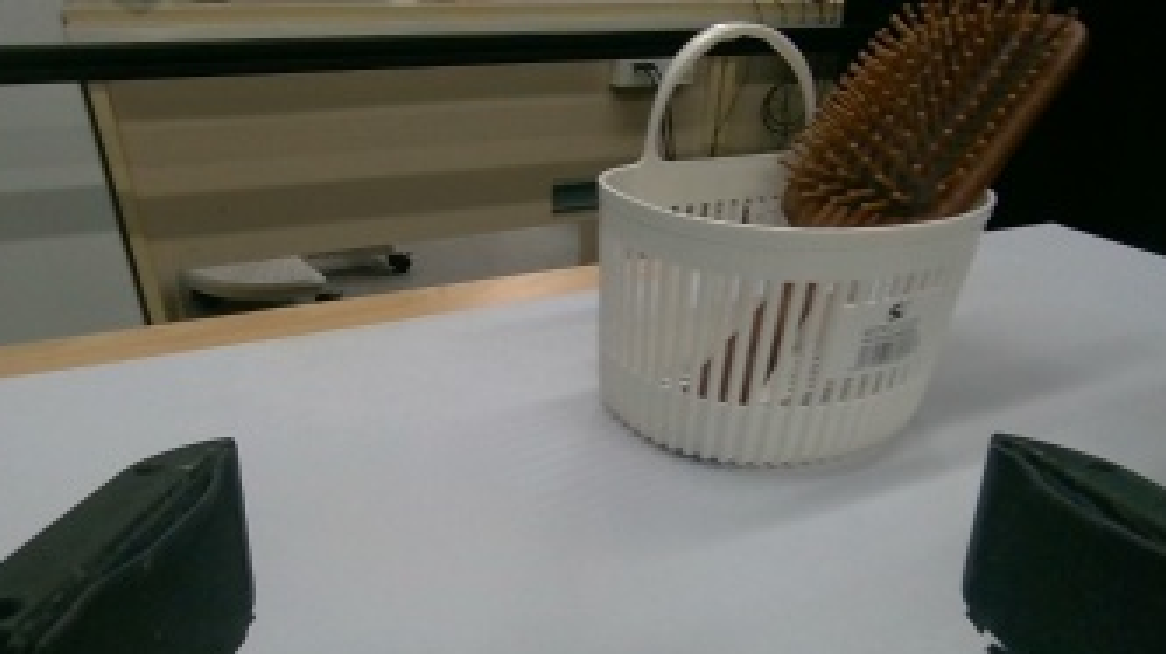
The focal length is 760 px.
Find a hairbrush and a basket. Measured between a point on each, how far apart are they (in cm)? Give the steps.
Hairbrush: at (908, 141), depth ≈ 31.1 cm
Basket: at (768, 323), depth ≈ 27.0 cm
Difference across the image ≈ 10.7 cm
Depth difference = 31.1 − 27.0 = 4.1 cm
Total distance = √(difference across the image² + depth difference²) = √(10.7² + 4.1²) = 11.5 cm
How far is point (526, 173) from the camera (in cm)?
152.9
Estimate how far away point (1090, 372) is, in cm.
38.5
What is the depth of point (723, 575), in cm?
25.4
